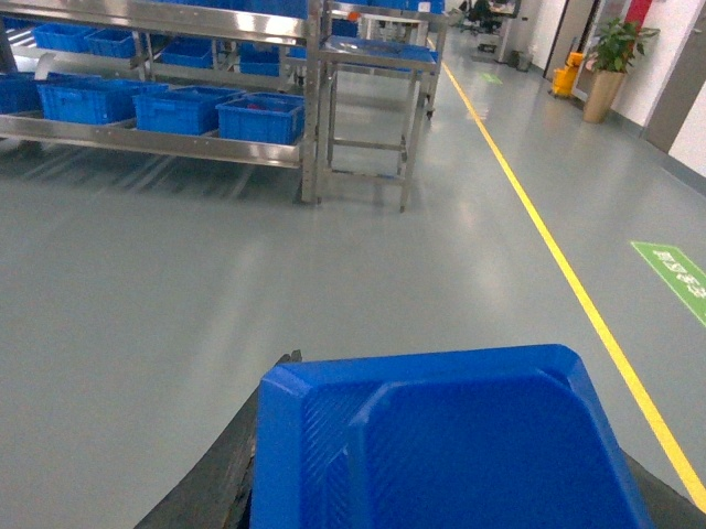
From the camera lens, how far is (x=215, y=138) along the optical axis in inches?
82.69

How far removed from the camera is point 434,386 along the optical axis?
65 mm

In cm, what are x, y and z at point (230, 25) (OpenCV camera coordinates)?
(-55.3, -104.3, 184.1)

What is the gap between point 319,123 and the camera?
2.207 metres

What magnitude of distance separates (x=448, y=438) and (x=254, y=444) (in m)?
0.033

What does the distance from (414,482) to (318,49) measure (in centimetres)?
220.6

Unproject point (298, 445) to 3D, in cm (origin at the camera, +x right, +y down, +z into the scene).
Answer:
(-1.0, 2.7, 7.0)

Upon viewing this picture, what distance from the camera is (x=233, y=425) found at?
0.262ft

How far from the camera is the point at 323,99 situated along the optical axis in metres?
2.151

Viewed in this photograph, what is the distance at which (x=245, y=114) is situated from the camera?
2055 mm

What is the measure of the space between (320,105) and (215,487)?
2321mm

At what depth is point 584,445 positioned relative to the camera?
0.199 ft

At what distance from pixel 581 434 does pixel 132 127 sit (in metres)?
2.527

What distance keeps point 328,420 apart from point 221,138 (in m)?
2.257

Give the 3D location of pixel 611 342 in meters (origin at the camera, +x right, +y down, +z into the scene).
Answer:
(0.949, 0.253, 1.703)

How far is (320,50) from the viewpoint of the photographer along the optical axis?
6.547 feet

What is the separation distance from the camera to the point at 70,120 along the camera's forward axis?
211.6 centimetres
